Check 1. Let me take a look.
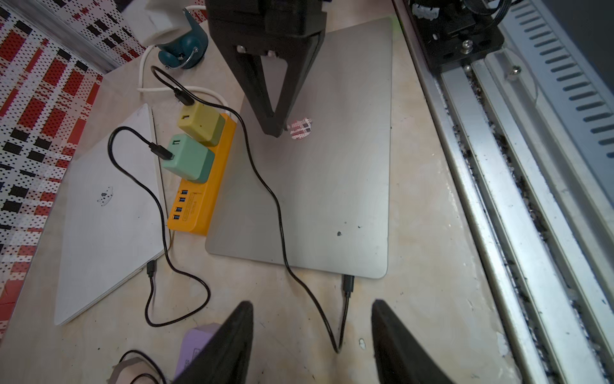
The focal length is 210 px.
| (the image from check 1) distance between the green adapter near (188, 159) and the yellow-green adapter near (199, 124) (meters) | 0.044 |
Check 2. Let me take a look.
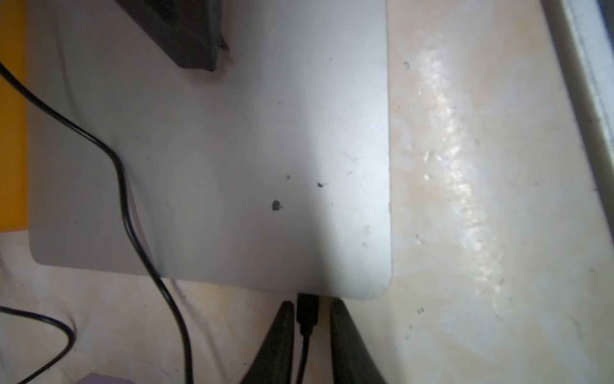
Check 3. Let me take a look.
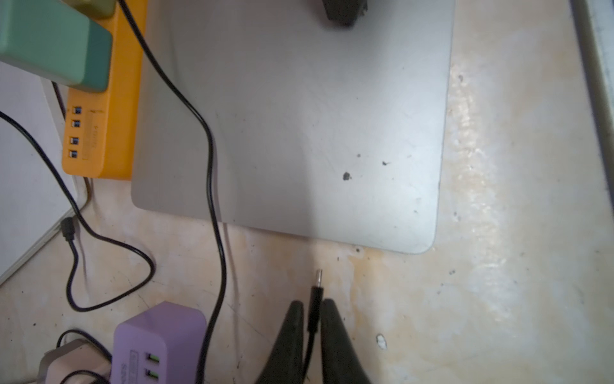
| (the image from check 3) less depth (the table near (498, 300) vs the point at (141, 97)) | table near (498, 300) |
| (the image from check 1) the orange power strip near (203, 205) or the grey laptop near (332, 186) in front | grey laptop |
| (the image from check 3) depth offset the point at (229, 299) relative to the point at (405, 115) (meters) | 0.043 |
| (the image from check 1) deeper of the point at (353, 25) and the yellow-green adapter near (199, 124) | point at (353, 25) |
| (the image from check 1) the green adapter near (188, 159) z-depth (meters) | 0.247 |
